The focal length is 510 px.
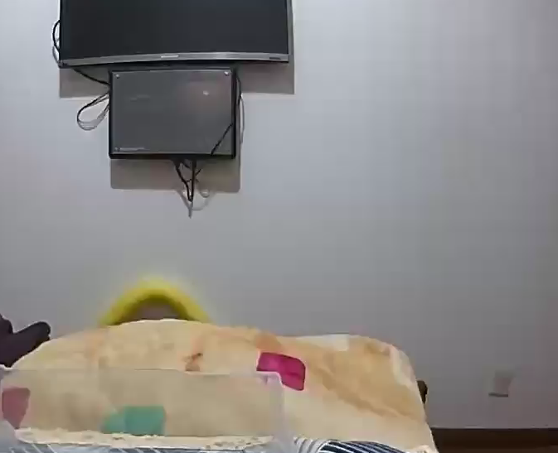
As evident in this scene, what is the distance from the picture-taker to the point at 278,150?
1.623 metres

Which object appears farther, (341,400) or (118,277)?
(118,277)

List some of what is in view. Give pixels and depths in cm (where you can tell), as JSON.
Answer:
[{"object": "clear plastic bin", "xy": [270, 444]}, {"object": "beige blanket", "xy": [227, 350], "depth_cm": 87.1}]

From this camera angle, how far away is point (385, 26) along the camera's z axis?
1.615 metres

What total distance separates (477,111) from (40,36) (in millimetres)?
1485

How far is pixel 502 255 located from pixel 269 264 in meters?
0.828

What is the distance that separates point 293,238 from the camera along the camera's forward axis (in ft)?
5.409

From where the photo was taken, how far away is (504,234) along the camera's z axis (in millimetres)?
1693

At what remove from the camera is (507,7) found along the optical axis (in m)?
1.638

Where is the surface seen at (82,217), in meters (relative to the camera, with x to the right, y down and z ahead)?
(-0.635, -0.042, 1.597)

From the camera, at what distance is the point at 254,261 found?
5.406ft

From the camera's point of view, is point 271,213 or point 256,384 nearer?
point 256,384

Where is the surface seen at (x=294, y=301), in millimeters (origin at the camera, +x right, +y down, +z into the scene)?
(52, 242, 1667)

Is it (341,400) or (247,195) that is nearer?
(341,400)

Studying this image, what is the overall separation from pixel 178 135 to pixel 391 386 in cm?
99.7

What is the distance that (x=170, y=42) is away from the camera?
1509mm

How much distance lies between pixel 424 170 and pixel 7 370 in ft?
4.905

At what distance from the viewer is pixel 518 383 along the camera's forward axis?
5.740ft
